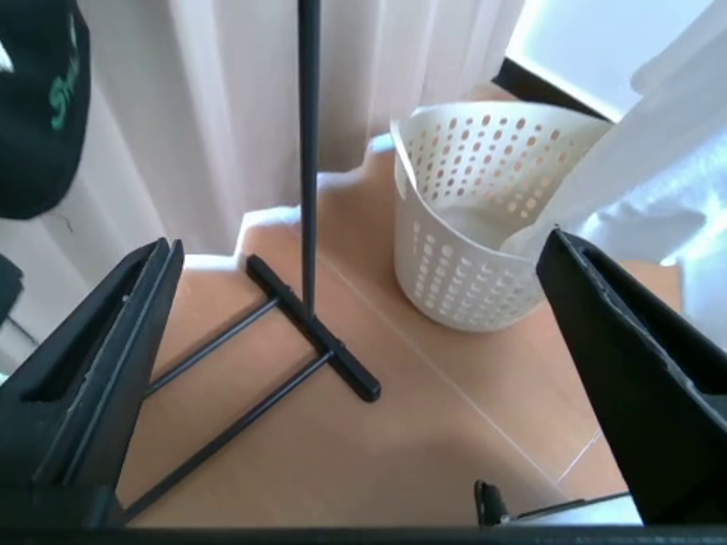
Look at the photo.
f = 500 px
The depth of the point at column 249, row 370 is 97.2 centimeters.
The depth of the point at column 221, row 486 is 85.4 centimeters.
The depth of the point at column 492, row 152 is 107.8 centimeters.
